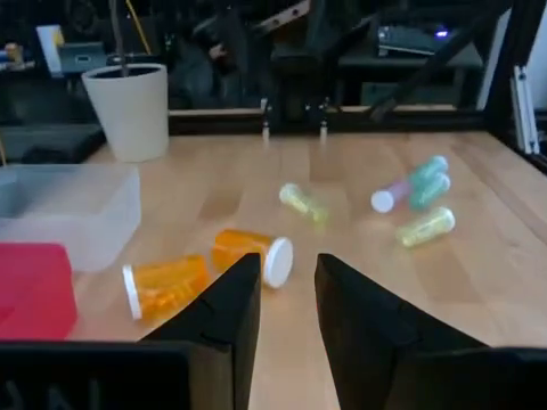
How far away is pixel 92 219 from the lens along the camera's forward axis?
0.322 meters

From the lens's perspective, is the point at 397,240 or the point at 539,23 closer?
the point at 397,240

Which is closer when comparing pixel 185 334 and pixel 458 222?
pixel 185 334

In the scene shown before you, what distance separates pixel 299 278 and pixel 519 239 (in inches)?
8.97

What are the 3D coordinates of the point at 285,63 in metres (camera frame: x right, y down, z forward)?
(0.020, -0.242, 0.632)

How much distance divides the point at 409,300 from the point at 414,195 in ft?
0.554

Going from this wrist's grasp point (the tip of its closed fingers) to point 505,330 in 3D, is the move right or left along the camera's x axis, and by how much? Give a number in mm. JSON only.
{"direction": "right", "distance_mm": 168}

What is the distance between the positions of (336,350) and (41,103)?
3.766m

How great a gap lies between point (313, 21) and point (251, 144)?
1.019ft

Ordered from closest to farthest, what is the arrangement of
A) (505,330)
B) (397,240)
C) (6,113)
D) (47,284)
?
(47,284)
(505,330)
(397,240)
(6,113)

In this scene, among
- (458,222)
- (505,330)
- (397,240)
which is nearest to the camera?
(505,330)

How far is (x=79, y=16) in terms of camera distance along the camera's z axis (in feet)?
8.210

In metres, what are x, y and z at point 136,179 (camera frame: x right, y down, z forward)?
(-0.149, -0.028, 0.392)

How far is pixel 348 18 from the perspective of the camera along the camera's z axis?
31.0 cm

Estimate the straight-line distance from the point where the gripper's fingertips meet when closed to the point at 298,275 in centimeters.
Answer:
23.5

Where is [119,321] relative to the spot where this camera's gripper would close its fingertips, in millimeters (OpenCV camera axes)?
(-131, 75, 184)

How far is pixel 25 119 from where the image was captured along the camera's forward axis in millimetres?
3164

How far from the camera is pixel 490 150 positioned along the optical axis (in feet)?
1.883

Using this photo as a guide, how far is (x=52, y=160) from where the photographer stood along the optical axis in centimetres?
54.0

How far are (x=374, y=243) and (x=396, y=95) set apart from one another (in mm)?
367

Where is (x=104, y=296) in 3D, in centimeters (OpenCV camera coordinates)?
(-15.1, 8.1, 31.9)

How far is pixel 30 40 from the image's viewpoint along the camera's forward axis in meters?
1.924

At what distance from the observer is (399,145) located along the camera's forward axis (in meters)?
0.605

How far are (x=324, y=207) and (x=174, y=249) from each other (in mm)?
178

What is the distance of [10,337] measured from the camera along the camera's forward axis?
214mm

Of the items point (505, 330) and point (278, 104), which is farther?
point (278, 104)

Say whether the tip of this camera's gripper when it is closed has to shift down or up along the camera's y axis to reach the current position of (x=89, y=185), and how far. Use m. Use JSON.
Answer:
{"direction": "up", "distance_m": 0.044}
